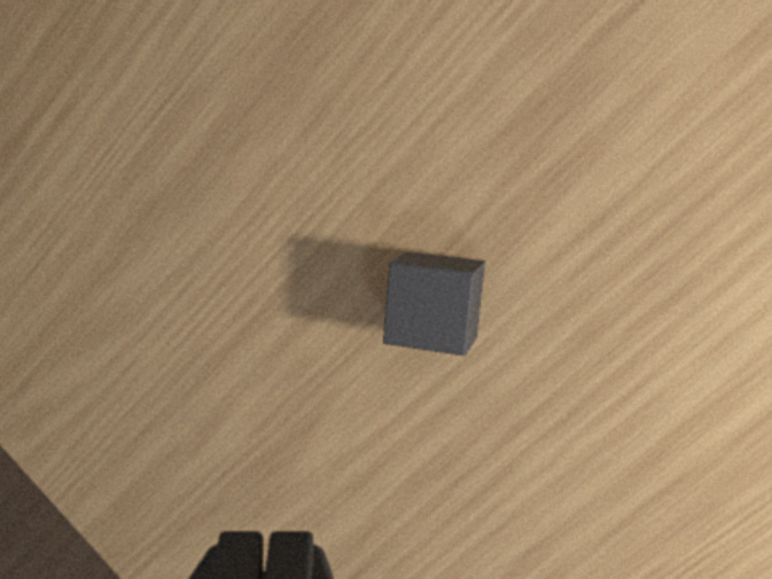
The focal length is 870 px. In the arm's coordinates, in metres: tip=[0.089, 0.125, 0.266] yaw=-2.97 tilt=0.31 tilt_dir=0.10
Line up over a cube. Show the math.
Cube: pixel (433, 303)
Spot straight below the gripper: (500, 266)
Offset right in the picture ≈ -0.025 m
Offset up in the picture ≈ -0.012 m
Picture right, in the arm's axes = (cos(yaw), sin(yaw)) = (cos(-2.97), sin(-2.97)) = (-0.985, -0.171)
Picture up, in the arm's axes = (-sin(yaw), cos(yaw)) = (0.171, -0.985)
Move = offset right × picture right + offset up × picture up = -0.025 × (-0.985, -0.171) + (-0.012) × (0.171, -0.985) = (0.023, 0.016) m
New position = tip + move = (0.089, 0.125) + (0.023, 0.016) = (0.112, 0.141) m
Length of the move = √(0.023² + 0.016²) = 0.028 m
Already lined up (within 0.02 m)? 0.028 ≥ 0.02, so no
